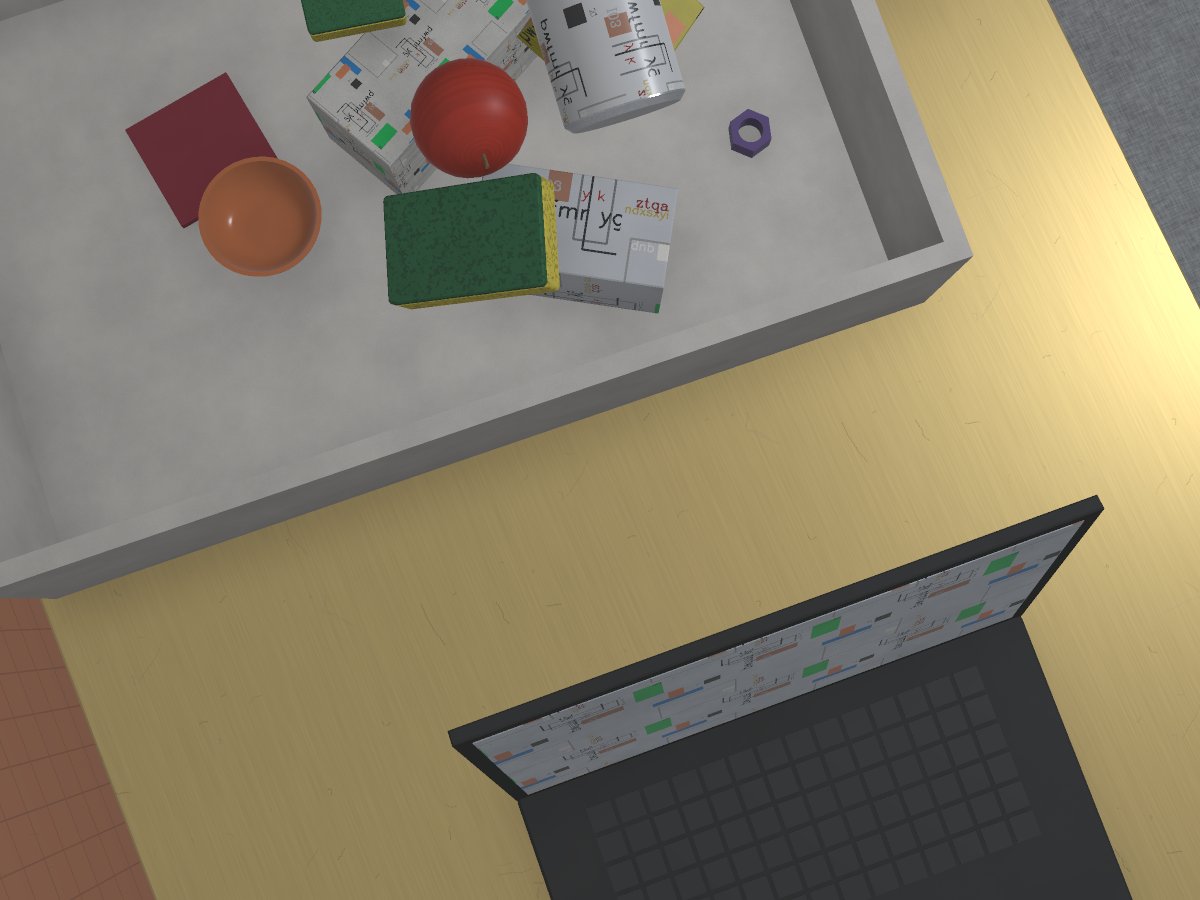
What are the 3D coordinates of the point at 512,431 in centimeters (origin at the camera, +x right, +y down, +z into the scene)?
(-5.4, -1.1, 83.5)

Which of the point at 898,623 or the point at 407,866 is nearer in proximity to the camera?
the point at 898,623

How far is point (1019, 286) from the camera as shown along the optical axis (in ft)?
2.942

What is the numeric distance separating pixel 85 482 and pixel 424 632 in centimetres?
24.2

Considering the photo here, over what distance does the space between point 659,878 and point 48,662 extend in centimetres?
49.1

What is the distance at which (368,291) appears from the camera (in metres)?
0.894

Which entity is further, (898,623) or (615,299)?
(615,299)

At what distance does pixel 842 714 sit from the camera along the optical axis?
0.851 metres

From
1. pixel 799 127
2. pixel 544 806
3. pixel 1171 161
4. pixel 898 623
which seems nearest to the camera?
pixel 898 623

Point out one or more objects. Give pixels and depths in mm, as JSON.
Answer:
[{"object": "nut", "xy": [751, 121], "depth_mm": 899}, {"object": "laptop", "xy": [823, 750], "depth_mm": 850}]

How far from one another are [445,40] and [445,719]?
428mm

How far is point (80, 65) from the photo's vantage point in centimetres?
91.2

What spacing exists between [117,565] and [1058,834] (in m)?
0.606

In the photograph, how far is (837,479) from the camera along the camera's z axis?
2.893 ft

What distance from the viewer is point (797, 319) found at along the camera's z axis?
0.785m

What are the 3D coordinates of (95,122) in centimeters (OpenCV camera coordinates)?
(-33.9, -22.0, 90.7)

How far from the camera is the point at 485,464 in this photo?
0.883 meters

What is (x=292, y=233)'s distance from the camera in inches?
35.20
